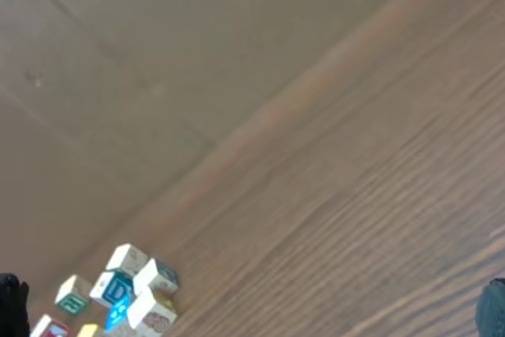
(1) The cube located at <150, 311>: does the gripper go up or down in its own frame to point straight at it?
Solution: down
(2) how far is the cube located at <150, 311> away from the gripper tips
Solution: about 33.9 centimetres
